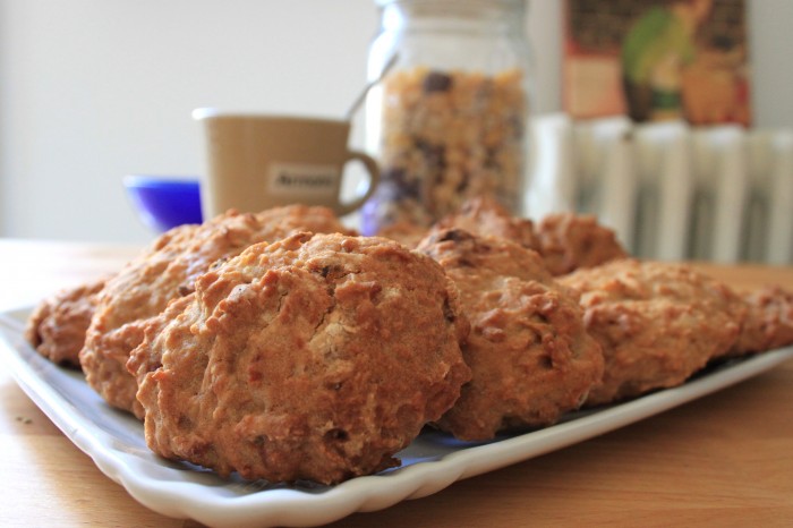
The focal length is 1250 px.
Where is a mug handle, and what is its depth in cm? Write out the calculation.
Position in the image: (372, 180)
Edge pixels: (350, 212), (368, 155)
Apparent span = √((368 − 350)² + (212 − 155)²) = 60 px
Actual span ≈ 3.9 cm
Distance = focal length × actual span ÷ apparent span = 1250 × 3.9 ÷ 60 = 81.2 cm
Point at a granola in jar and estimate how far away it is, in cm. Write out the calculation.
Position in the image: (448, 143)
Edge pixels: (364, 223), (521, 71)
Apparent span = √((521 − 364)² + (223 − 71)²) = 219 px
Actual span ≈ 14.5 cm
Distance = focal length × actual span ÷ apparent span = 1250 × 14.5 ÷ 219 = 82.8 cm
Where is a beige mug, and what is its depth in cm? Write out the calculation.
Position in the image: (276, 161)
Edge pixels: (209, 156), (378, 170)
Apparent span = √((378 − 209)² + (170 − 156)²) = 170 px
Actual span ≈ 10.7 cm
Distance = focal length × actual span ÷ apparent span = 1250 × 10.7 ÷ 170 = 78.7 cm
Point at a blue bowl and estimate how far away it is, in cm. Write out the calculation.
Position in the image: (164, 199)
Edge pixels: (125, 188), (199, 209)
Apparent span = √((199 − 125)² + (209 − 188)²) = 77 px
Actual span ≈ 5.5 cm
Distance = focal length × actual span ÷ apparent span = 1250 × 5.5 ÷ 77 = 89.3 cm
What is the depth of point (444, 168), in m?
0.82
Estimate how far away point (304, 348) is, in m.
0.46
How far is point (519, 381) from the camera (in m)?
0.49
